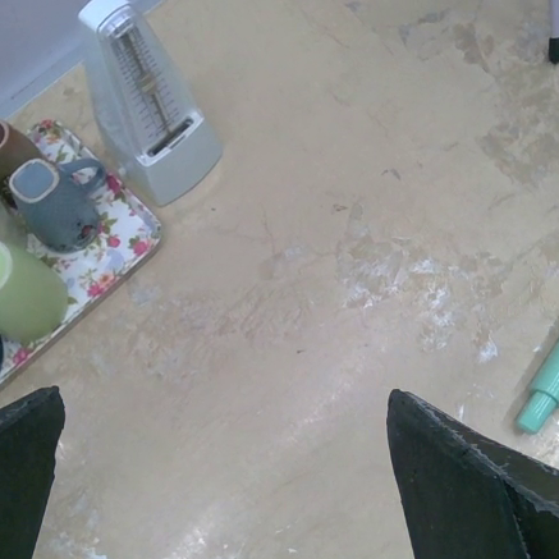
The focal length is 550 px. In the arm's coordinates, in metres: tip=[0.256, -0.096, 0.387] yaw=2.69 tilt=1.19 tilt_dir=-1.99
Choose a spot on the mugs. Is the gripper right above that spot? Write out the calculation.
Mugs: pixel (5, 284)
Where the gripper would land: (280, 478)
Gap right in the image ≈ -0.224 m
Gap up in the image ≈ 0.150 m
Image right, in the arm's axes = (cos(yaw), sin(yaw)) = (cos(2.69), sin(2.69)) = (-0.900, 0.436)
Image up, in the arm's axes = (-sin(yaw), cos(yaw)) = (-0.436, -0.900)
Move = gap right × image right + gap up × image up = -0.224 × (-0.900, 0.436) + 0.150 × (-0.436, -0.900) = (0.136, -0.233) m
Target = tip + move = (0.256, -0.096) + (0.136, -0.233) = (0.392, -0.329) m
Distance to move = √(0.136² + (-0.233)²) = 0.270 m
Lined up (within 0.02 m)? 0.270 ≥ 0.02, so no
